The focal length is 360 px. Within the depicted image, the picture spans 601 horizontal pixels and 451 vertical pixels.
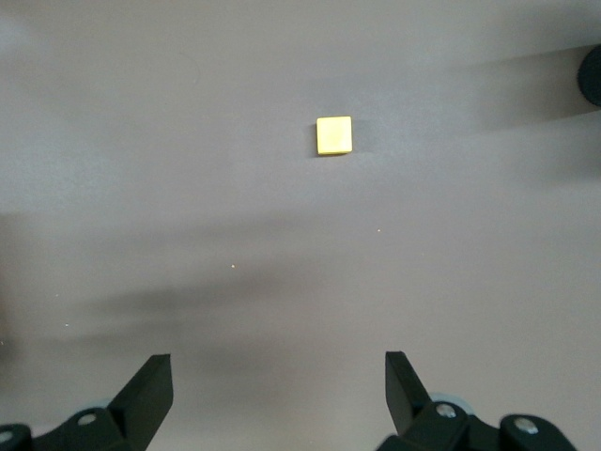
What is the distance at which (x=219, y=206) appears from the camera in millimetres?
580

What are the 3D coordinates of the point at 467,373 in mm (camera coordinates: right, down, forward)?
(275, 245, 603)

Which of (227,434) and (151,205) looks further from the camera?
(227,434)

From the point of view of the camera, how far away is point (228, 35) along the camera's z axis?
0.54 metres

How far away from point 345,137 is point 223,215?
0.740ft

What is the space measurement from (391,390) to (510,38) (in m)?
0.58

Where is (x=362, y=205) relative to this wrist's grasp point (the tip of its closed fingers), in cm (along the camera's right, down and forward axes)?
(10.3, -9.4, 40.7)

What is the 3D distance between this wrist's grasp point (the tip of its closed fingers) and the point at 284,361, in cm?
48.0

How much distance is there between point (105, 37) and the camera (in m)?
0.55

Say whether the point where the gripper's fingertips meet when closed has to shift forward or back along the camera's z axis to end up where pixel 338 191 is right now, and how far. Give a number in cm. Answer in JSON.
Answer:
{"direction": "forward", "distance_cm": 40.6}

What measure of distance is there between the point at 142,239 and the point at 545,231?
643 millimetres

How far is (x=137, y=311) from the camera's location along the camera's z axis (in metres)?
0.61

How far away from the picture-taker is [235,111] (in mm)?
558

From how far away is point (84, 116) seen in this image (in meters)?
0.57

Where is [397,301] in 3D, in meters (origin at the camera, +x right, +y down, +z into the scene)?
(0.154, 0.121, 0.590)

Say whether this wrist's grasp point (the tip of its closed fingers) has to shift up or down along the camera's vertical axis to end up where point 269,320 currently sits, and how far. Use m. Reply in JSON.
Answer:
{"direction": "down", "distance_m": 0.096}

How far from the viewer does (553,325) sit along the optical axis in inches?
23.04

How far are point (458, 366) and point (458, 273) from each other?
0.16m

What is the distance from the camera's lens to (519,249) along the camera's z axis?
570 mm

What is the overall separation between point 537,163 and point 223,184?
0.49 metres

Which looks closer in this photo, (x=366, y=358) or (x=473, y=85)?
(x=473, y=85)

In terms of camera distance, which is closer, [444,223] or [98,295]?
[444,223]

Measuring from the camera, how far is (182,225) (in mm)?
587

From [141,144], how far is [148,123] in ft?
0.11

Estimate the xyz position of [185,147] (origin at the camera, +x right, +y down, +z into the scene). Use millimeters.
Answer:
(-184, -125, 569)
